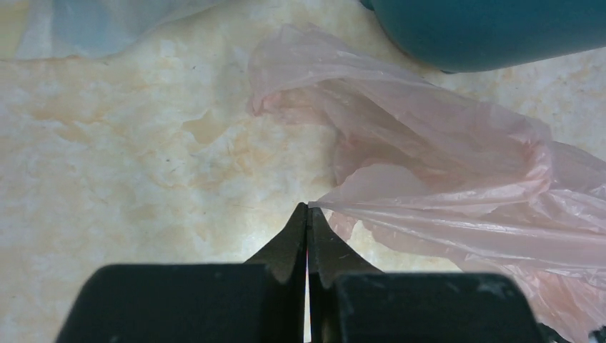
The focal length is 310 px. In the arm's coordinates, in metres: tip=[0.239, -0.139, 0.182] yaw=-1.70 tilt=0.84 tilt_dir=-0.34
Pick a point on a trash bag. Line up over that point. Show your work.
Trash bag: at (89, 28)
Going straight down, the gripper lands at: (269, 182)
Error right in the picture ≈ -0.140 m
Error up in the picture ≈ 0.122 m
Picture right, in the arm's axes = (cos(yaw), sin(yaw)) = (cos(-1.70), sin(-1.70)) = (-0.129, -0.992)
Picture up, in the arm's axes = (-sin(yaw), cos(yaw)) = (0.992, -0.129)
Move = error right × picture right + error up × picture up = -0.140 × (-0.129, -0.992) + 0.122 × (0.992, -0.129) = (0.139, 0.123) m
New position = tip + move = (0.239, -0.139) + (0.139, 0.123) = (0.378, -0.016) m
Length of the move = √(0.139² + 0.123²) = 0.186 m
Lined up before the move (within 0.02 m)? 0.186 ≥ 0.02, so no
